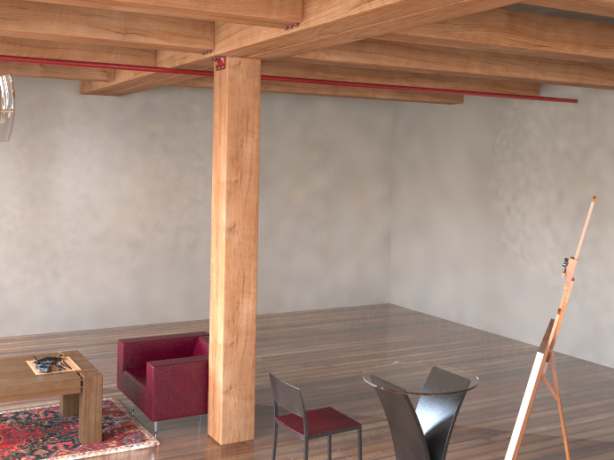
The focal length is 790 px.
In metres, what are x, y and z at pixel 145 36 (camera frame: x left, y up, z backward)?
(1.20, 1.44, -5.80)

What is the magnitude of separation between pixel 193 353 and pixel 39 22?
11.2 ft

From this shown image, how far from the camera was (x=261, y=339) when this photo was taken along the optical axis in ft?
33.0

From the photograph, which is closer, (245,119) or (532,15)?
(532,15)

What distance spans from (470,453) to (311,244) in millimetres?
6034

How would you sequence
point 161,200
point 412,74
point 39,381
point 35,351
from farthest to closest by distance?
point 161,200 → point 35,351 → point 412,74 → point 39,381

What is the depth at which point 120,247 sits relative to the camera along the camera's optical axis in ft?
34.8

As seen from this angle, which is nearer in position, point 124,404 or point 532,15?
point 532,15

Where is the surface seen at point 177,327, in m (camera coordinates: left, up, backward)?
(1.74, -1.30, -10.72)

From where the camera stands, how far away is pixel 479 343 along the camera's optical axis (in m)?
10.1

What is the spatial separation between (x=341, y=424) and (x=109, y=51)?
13.7ft

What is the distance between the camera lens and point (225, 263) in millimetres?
6271

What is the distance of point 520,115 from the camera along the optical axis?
10.0 metres

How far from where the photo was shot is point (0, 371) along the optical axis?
6378 mm

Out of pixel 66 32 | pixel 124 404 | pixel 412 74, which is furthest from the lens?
pixel 412 74

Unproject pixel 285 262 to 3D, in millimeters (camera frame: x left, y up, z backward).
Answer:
(323, -484, -11814)

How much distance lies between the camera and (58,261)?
10.2 metres

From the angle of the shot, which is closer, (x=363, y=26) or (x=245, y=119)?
(x=363, y=26)

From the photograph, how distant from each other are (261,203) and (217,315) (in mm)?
5259

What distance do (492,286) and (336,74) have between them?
4.01 m

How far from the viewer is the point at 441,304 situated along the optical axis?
11.6 meters

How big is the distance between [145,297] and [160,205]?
127 centimetres

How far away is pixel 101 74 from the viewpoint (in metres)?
8.55
